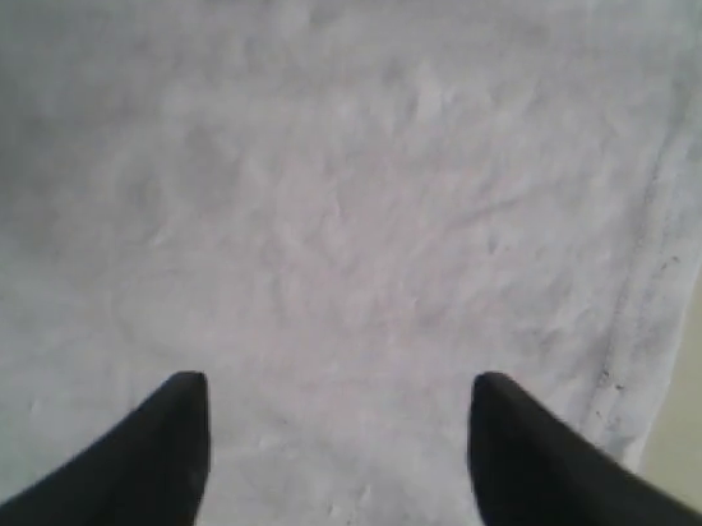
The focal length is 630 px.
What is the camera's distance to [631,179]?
0.20 metres

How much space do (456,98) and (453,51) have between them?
0.047 ft

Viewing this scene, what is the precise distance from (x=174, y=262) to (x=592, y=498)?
15.9cm

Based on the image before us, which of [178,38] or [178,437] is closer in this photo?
[178,437]

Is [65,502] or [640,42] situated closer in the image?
[65,502]

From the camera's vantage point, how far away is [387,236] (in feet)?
0.66

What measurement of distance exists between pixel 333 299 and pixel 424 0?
98 mm

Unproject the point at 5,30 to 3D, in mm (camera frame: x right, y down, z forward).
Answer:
(-112, -76, 202)

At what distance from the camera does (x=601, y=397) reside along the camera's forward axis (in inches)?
7.97

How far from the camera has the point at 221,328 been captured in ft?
0.69

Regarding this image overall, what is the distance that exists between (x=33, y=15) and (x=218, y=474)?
0.533 feet

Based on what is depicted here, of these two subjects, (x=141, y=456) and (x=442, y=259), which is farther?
(x=442, y=259)

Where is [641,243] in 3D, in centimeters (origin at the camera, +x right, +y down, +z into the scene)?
(8.9, -0.6, 19.6)

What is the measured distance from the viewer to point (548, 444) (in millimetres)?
91

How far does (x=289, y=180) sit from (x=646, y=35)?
117 mm

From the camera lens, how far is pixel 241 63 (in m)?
0.20

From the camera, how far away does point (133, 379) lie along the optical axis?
212 mm

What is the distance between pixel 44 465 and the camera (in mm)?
217

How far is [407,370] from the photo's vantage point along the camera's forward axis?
206mm

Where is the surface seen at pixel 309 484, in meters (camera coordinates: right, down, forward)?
(-0.014, 0.074, 0.213)

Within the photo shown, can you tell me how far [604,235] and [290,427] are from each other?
0.12 m
